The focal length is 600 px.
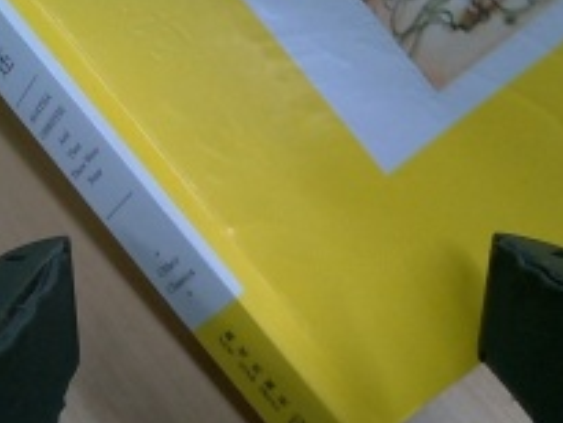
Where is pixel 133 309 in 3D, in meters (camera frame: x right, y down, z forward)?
(-0.037, 0.025, 0.147)

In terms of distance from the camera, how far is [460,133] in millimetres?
119

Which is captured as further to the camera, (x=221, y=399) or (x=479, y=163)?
(x=221, y=399)

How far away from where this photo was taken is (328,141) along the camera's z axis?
4.83 inches

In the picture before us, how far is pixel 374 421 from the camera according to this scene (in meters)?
0.115

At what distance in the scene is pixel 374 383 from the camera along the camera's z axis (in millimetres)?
113

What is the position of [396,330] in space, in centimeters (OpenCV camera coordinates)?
(1.9, 2.0, 10.4)

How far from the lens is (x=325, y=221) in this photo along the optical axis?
0.121m

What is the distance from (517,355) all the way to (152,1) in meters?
0.099

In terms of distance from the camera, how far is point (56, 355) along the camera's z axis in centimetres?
7.8

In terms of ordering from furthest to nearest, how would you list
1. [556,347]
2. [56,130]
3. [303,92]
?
[303,92] > [56,130] > [556,347]

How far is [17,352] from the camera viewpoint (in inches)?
2.57

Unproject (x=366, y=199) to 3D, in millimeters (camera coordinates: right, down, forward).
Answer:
(17, -2, 121)

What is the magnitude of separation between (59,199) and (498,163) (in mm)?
112

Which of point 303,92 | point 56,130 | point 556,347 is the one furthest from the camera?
point 303,92

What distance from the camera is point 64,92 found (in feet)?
0.340

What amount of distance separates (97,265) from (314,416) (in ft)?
0.235

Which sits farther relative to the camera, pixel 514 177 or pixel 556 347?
pixel 514 177

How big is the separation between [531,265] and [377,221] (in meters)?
0.040

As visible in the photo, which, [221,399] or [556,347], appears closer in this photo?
[556,347]

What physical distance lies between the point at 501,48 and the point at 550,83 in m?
0.011

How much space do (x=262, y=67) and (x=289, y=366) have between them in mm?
61

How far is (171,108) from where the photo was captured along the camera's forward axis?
0.125 metres
